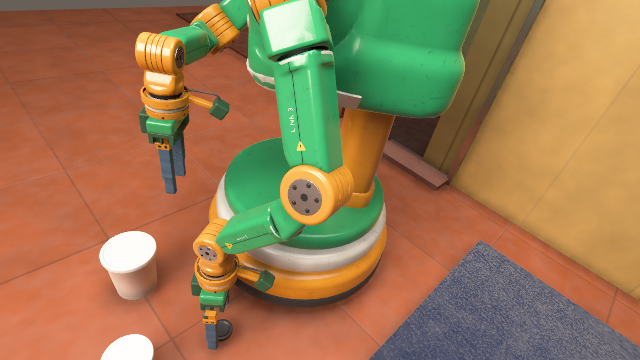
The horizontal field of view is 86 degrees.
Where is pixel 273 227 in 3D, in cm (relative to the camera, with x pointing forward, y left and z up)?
(43.7, 5.9, -6.0)

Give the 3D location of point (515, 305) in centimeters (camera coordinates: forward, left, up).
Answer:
(80.1, -45.3, -29.1)

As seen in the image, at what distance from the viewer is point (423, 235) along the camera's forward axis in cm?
97.4

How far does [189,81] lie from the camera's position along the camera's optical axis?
147.3 cm

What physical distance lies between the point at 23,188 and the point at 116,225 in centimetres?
27.3

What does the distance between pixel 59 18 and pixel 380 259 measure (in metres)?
2.044

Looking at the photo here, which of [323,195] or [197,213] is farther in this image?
[197,213]

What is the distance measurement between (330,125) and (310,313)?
1.591 ft

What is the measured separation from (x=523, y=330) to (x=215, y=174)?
87.2 cm

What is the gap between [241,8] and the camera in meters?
0.641

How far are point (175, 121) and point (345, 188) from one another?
300 mm

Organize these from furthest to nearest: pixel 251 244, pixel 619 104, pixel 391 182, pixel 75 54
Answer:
pixel 75 54
pixel 391 182
pixel 619 104
pixel 251 244

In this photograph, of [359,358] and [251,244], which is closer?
[251,244]

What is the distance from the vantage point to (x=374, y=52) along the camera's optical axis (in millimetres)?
456

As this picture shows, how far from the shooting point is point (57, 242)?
760 mm

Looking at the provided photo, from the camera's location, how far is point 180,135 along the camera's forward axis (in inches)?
22.35

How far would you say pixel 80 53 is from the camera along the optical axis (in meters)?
1.506

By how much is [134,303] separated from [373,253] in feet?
1.615

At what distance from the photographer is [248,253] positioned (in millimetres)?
666

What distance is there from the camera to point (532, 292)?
0.841m

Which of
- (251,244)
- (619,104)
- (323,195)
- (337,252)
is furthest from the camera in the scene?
(619,104)

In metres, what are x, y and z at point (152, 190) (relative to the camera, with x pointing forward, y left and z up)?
(0.932, 0.451, -0.028)

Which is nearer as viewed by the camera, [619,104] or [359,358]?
[359,358]
